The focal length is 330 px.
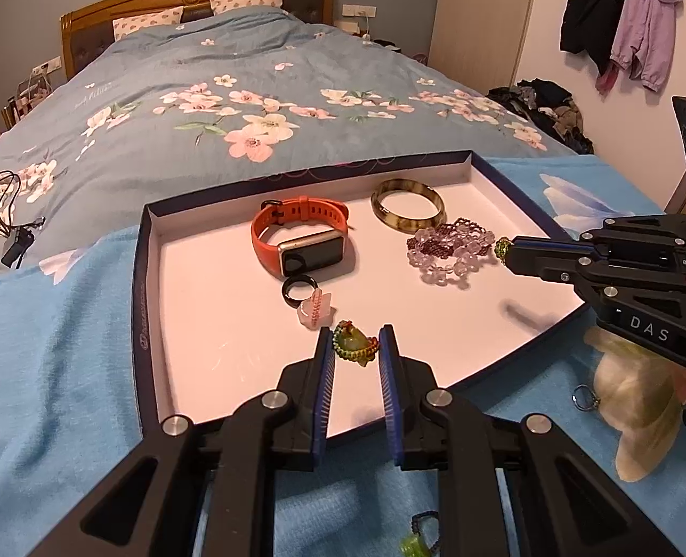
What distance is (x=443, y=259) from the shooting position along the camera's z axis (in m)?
0.230

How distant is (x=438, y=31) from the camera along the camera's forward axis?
1922 millimetres

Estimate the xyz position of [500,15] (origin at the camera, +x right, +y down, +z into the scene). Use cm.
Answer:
(97.4, -161.2, 136.3)

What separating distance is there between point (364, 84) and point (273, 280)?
80.9 centimetres

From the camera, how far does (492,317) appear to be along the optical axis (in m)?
0.200

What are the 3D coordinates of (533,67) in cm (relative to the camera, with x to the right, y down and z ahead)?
(109.6, -119.4, 135.5)

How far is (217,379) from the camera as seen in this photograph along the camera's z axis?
0.162 m

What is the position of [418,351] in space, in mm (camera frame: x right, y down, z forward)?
(43, 42, 182)

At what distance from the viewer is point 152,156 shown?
1.262 ft

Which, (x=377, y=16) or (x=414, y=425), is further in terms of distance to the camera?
(x=377, y=16)

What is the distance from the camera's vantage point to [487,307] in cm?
20.5

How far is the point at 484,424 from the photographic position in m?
0.070

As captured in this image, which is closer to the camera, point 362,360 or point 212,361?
point 362,360

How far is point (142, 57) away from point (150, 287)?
1507 mm

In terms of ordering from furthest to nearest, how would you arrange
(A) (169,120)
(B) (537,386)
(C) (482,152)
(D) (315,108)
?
(D) (315,108), (C) (482,152), (A) (169,120), (B) (537,386)

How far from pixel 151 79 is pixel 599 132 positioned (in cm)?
188.5

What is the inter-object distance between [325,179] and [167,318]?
0.519 feet

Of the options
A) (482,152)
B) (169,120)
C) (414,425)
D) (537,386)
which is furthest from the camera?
(482,152)

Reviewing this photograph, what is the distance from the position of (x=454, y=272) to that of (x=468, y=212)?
0.083 metres

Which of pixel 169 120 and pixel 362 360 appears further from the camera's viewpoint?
pixel 169 120

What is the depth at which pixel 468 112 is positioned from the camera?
70.2 cm

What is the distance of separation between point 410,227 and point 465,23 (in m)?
2.357

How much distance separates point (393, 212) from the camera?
24.7cm
